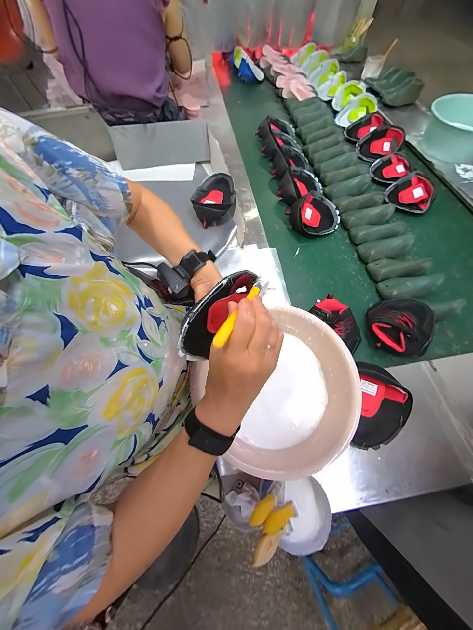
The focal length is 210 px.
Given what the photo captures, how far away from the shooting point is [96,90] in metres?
0.755

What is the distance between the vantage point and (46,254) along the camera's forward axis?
0.190 meters

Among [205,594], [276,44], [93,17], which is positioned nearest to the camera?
[93,17]

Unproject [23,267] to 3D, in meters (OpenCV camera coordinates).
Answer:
(-0.175, -0.039, 0.170)

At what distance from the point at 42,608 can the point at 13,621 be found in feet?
0.062

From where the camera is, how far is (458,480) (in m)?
0.419

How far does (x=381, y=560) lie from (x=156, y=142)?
148.6 centimetres

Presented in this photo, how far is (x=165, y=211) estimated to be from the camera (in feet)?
1.251

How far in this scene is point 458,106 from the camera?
91.9 cm

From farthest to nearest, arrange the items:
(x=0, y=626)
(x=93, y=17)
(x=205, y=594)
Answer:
(x=205, y=594), (x=93, y=17), (x=0, y=626)

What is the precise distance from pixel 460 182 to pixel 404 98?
677 mm

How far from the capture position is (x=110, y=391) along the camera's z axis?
0.709 ft

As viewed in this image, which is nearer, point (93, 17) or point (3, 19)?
point (93, 17)

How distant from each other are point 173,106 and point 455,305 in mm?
1313

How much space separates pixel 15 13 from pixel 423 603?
335.5cm

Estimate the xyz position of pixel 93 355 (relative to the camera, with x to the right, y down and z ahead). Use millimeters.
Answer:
(-145, 41, 210)

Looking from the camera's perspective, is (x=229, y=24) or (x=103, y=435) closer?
(x=103, y=435)

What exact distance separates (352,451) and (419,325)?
0.358 meters

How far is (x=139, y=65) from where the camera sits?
72.6 cm

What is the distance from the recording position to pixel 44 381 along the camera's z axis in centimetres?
16.8

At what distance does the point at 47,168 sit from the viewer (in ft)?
0.641

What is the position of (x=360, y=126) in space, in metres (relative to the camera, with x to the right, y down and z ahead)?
(0.619, -0.941, 1.035)

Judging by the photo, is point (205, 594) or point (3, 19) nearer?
point (205, 594)
